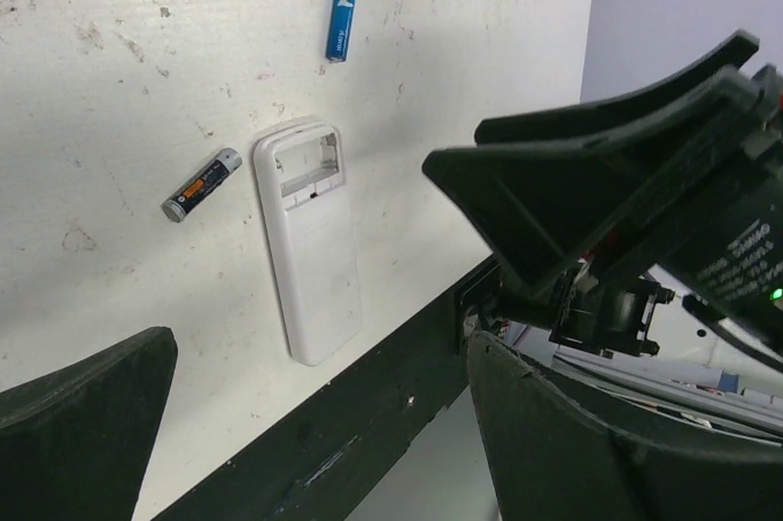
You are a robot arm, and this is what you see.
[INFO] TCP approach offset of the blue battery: 0.183 m
